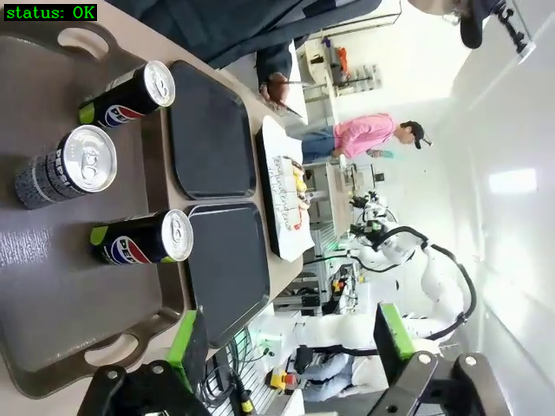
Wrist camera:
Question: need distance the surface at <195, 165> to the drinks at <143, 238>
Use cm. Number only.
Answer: 30

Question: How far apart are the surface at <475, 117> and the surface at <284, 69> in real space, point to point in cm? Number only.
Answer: 275

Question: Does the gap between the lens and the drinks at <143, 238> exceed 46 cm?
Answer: no

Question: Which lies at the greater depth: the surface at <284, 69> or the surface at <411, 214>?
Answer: surface at <411, 214>

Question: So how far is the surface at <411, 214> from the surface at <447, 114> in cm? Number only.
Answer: 133

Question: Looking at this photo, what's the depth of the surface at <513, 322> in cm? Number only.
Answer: 213

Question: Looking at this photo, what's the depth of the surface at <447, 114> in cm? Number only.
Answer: 323

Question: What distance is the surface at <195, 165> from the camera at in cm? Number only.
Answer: 56

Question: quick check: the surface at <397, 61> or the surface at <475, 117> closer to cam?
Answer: surface at <475, 117>

